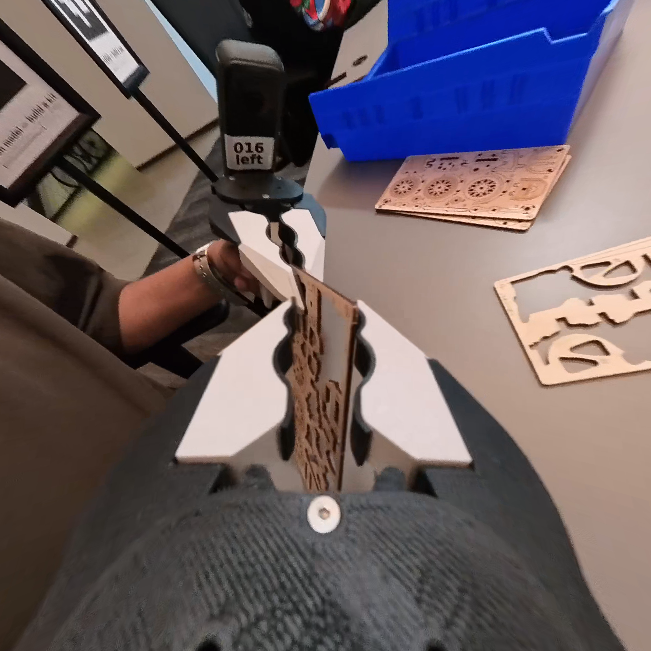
Between pixel <208, 383> and pixel <338, 351>, the one more in the foreground is pixel <208, 383>.
Along the camera's viewing axis, pixel <136, 456> is 0.063 m out.
Straight-line distance, pixel <338, 351> to pixel <424, 71>: 0.287 m.
When pixel <180, 47> and pixel <424, 71> are compared by camera distance, the farther is pixel <180, 47>.
In camera coordinates, pixel <301, 34> has a depth of 0.711 m.
